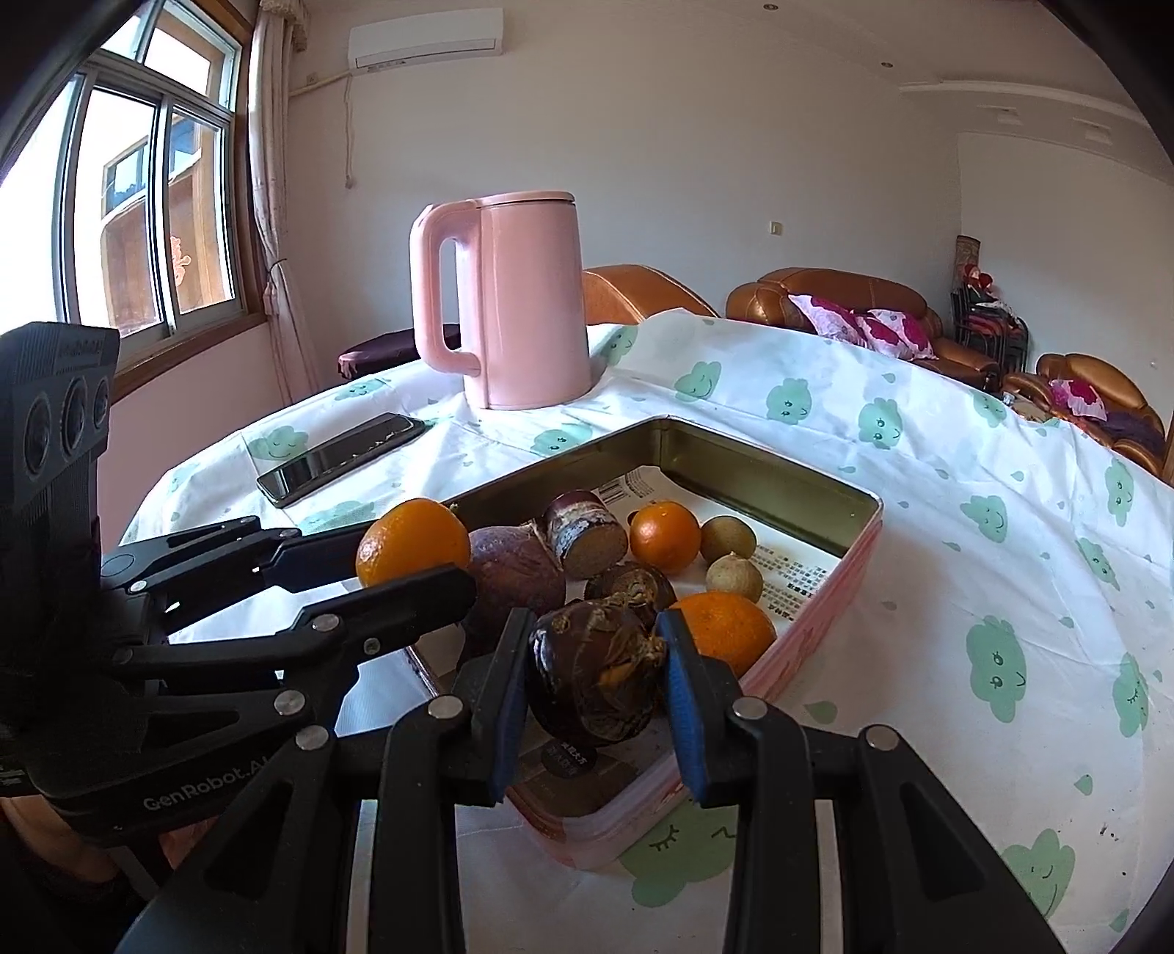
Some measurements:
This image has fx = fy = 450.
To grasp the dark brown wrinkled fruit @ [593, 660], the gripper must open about 32mm.
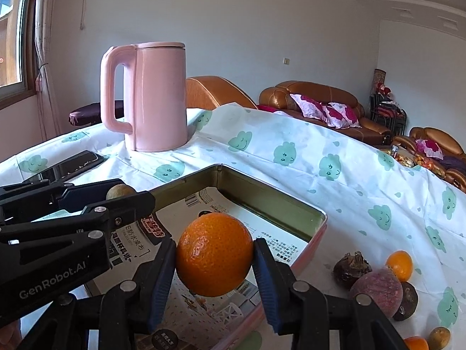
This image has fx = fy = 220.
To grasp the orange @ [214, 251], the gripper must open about 39mm.
